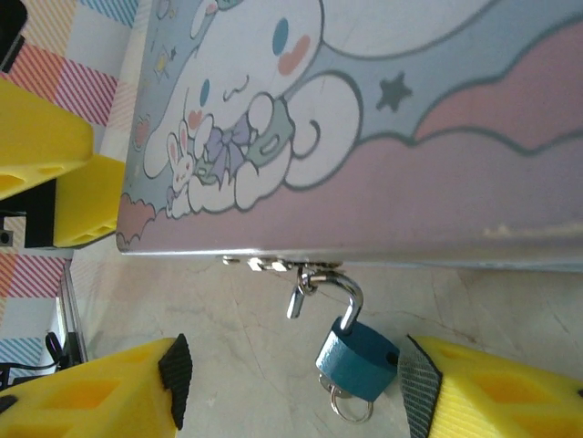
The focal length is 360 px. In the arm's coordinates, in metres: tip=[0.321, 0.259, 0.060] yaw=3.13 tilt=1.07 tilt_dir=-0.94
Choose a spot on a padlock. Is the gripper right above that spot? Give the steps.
Padlock: at (358, 363)
Where the gripper would land: (371, 351)
Offset right in the picture ≈ -0.004 m
Offset up in the picture ≈ -0.004 m
Picture right, in the arm's axes = (cos(yaw), sin(yaw)) = (cos(3.13), sin(3.13)) = (-1.000, 0.012)
Picture up, in the arm's axes = (-sin(yaw), cos(yaw)) = (-0.012, -1.000)
Move = offset right * picture right + offset up * picture up = -0.004 * (-1.000, 0.012) + (-0.004) * (-0.012, -1.000) = (0.004, 0.004) m
New position = tip + move = (0.321, 0.259) + (0.004, 0.004) = (0.325, 0.263) m
Distance to move = sqrt(0.004^2 + 0.004^2) = 0.006 m
Lined up (within 0.02 m)? 0.006 < 0.02, so yes
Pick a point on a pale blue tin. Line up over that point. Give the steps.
Pale blue tin: at (410, 137)
Where the gripper would land: (371, 351)
Offset right in the picture ≈ 0.053 m
Offset up in the picture ≈ 0.030 m
Picture right, in the arm's axes = (cos(yaw), sin(yaw)) = (cos(3.13), sin(3.13)) = (-1.000, 0.012)
Picture up, in the arm's axes = (-sin(yaw), cos(yaw)) = (-0.012, -1.000)
Move = offset right * picture right + offset up * picture up = 0.053 * (-1.000, 0.012) + 0.030 * (-0.012, -1.000) = (-0.053, -0.029) m
New position = tip + move = (0.321, 0.259) + (-0.053, -0.029) = (0.268, 0.230) m
Distance to move = sqrt((-0.053)^2 + (-0.029)^2) = 0.060 m
Lined up before moving (within 0.02 m)? 0.060 >= 0.02, so no
